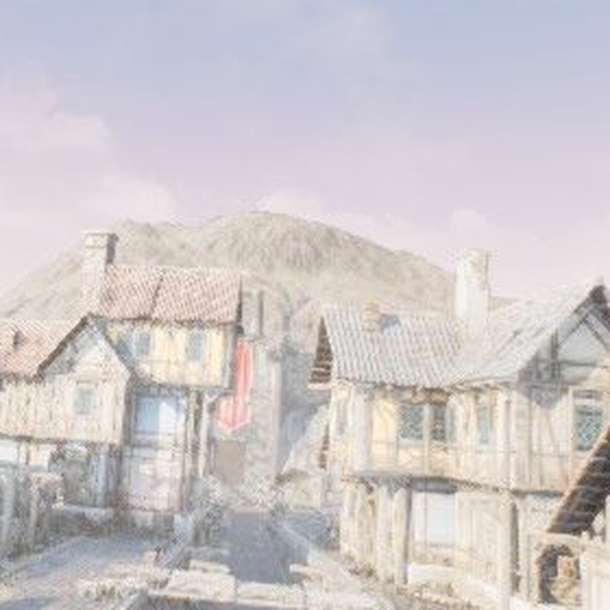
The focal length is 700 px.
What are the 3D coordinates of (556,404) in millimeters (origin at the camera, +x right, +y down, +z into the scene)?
(6802, 2891, 21455)

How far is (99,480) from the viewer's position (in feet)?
101

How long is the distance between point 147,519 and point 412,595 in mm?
12867

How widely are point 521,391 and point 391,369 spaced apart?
201 inches

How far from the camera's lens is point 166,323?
107ft

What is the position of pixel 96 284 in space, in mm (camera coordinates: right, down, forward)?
(-10865, -960, 34645)

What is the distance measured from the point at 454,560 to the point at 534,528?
5.56m

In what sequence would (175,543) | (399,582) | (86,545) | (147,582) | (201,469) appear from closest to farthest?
1. (147,582)
2. (399,582)
3. (86,545)
4. (175,543)
5. (201,469)

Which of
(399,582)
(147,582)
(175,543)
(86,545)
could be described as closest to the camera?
(147,582)

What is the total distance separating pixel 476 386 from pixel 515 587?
587 cm

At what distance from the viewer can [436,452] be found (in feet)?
82.7

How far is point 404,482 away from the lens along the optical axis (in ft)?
83.3

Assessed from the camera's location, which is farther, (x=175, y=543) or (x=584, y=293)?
(x=175, y=543)

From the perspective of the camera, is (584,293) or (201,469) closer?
(584,293)

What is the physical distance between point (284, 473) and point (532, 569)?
158ft

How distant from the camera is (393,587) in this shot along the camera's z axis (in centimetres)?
2442

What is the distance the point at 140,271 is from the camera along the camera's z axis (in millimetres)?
34841

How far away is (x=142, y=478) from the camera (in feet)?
104

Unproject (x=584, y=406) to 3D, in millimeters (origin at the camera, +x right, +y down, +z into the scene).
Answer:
(7568, 2947, 21563)

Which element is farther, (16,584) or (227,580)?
(227,580)

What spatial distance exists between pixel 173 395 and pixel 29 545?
32.7 ft

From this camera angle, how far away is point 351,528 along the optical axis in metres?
31.5

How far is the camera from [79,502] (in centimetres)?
3066
